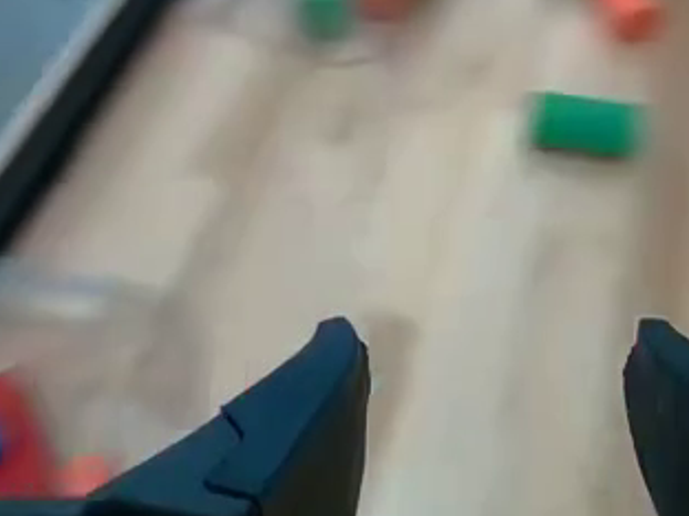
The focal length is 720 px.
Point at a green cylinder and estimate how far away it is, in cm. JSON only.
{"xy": [590, 126], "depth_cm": 39.7}
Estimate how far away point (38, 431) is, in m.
0.322
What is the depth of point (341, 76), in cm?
44.7
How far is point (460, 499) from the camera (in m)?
0.316
